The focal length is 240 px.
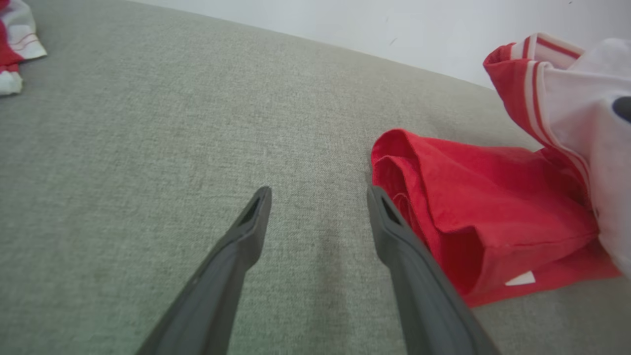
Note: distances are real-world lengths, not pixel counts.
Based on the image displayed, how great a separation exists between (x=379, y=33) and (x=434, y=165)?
1.645 ft

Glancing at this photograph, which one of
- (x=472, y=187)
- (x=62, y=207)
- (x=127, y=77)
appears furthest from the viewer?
(x=127, y=77)

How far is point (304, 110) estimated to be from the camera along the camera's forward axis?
19.3cm

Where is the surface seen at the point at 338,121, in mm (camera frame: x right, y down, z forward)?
(21, -39, 194)

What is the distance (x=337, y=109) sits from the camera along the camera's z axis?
0.675 feet

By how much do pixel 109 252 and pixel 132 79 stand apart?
12.9 centimetres

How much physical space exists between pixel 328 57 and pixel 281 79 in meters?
0.104

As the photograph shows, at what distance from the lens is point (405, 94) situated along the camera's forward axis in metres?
0.266

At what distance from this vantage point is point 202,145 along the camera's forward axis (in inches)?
5.77

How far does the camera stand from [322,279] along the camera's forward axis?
0.118 meters

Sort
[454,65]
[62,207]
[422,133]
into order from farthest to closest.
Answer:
[454,65], [422,133], [62,207]

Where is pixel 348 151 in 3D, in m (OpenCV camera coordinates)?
(0.026, -0.014, 0.174)

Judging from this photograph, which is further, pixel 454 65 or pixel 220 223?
pixel 454 65

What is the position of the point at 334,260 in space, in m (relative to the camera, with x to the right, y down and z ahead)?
(0.011, 0.047, 0.125)

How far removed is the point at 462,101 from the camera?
307 millimetres

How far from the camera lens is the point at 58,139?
126 mm

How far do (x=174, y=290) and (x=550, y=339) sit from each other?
0.673ft

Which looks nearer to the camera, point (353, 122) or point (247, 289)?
point (247, 289)

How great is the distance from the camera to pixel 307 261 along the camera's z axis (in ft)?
0.397

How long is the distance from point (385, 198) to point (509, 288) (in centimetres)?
10.2

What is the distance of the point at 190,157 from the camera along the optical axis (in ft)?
0.458

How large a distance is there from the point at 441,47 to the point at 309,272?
0.646 metres

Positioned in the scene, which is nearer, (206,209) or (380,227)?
(380,227)
